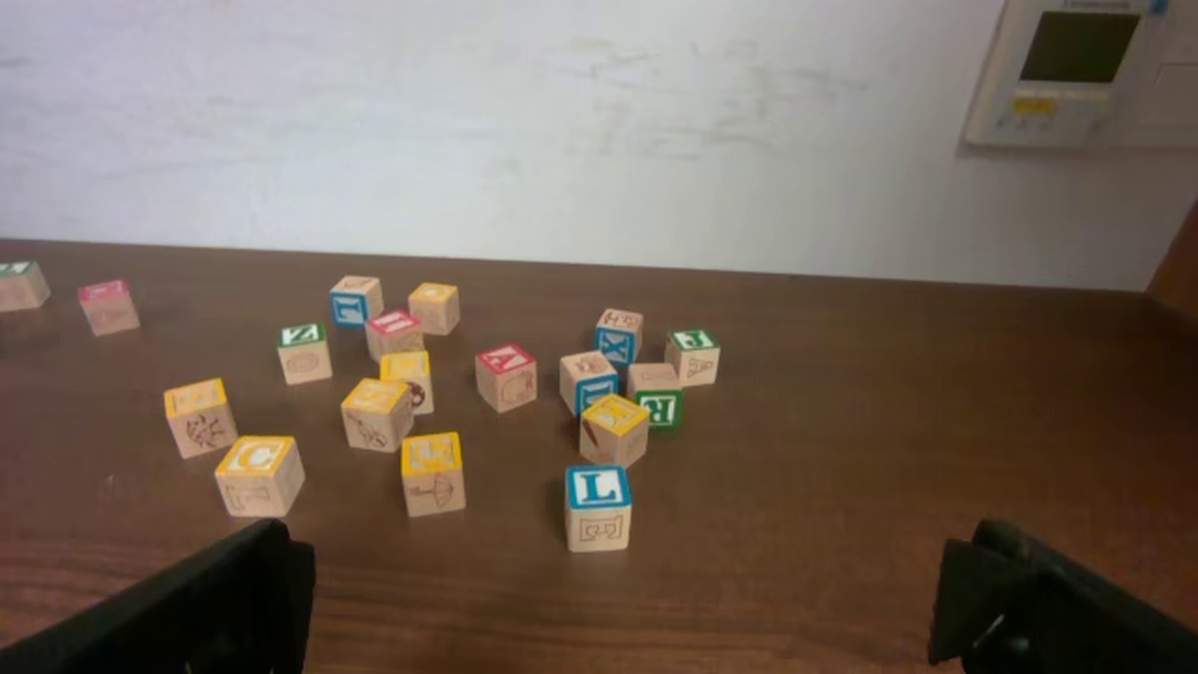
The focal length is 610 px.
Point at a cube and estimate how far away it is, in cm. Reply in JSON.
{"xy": [596, 483], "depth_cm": 31.0}
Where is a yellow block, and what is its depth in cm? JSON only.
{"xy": [431, 455], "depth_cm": 32.4}
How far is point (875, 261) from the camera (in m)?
0.632
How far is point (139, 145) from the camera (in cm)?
58.8
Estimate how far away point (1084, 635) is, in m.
0.066
